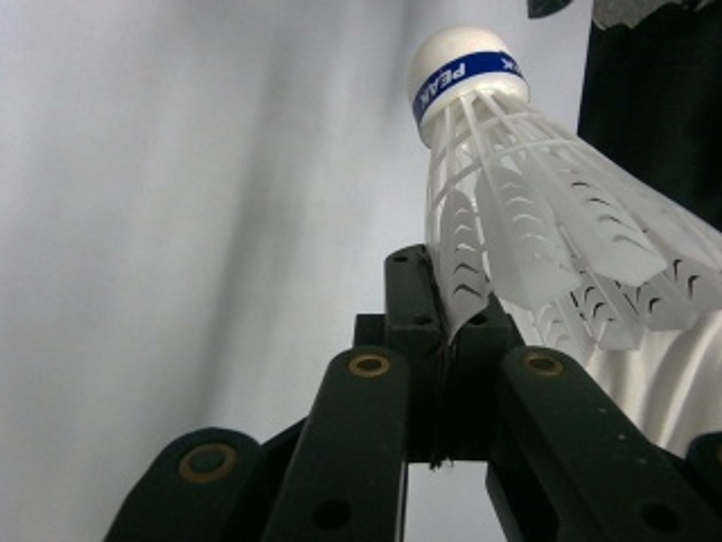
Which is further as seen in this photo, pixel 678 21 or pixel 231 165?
pixel 678 21

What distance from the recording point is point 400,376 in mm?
72

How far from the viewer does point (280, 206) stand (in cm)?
21.8

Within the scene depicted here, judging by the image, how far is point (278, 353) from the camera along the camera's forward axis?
214 millimetres

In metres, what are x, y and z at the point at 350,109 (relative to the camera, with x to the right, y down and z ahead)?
(-0.004, -0.075, 0.228)

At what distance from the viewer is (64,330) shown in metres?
0.196

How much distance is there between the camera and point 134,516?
51 millimetres

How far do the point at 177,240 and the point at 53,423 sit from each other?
0.277 ft

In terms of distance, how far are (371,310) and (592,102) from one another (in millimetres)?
185

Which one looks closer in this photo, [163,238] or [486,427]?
[486,427]

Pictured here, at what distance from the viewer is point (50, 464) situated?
19.2cm

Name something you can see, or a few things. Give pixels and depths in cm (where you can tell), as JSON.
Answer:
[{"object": "shuttlecock", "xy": [535, 213], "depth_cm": 8.1}, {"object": "blue band", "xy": [465, 75]}]

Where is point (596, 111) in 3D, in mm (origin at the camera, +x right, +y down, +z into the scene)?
(138, -93, 280)

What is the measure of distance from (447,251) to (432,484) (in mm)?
171

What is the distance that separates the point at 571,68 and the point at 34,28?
25.0 centimetres

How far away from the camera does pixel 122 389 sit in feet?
0.655

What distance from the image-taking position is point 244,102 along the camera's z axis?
0.217 m
